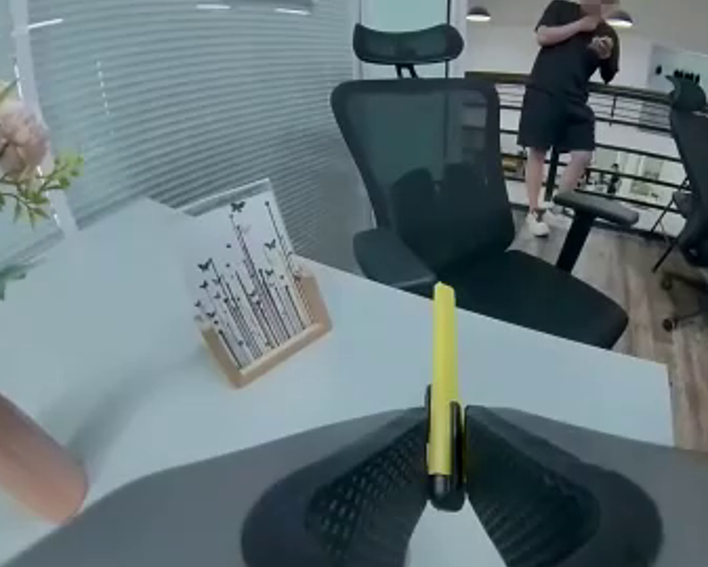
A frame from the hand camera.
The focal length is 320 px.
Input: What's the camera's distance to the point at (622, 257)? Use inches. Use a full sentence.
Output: The depth of the point at (622, 257) is 56.0 inches.
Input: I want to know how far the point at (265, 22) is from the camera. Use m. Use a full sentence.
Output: In camera coordinates, the point at (265, 22) has a depth of 0.817 meters.
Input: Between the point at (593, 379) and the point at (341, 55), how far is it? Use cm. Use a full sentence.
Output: In the real scene, the point at (341, 55) and the point at (593, 379) are separated by 132.6 centimeters, point to point.
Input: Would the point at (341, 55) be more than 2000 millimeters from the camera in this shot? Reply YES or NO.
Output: NO
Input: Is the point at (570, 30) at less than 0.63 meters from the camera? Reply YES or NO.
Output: NO
